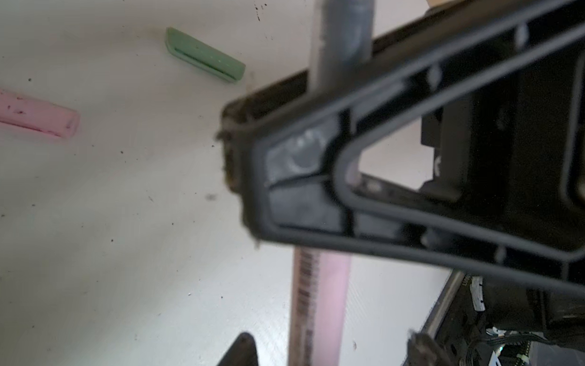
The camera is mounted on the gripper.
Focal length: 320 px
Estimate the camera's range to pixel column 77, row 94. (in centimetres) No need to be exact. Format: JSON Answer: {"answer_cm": 21}
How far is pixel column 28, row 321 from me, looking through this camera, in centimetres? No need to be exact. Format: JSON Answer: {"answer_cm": 17}
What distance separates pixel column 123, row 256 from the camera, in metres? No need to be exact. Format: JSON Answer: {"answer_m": 0.20}
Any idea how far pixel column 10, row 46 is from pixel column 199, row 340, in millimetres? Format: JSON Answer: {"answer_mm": 189}
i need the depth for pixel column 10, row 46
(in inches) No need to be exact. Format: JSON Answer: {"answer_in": 8}
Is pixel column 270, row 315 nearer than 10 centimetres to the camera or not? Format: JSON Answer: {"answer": false}
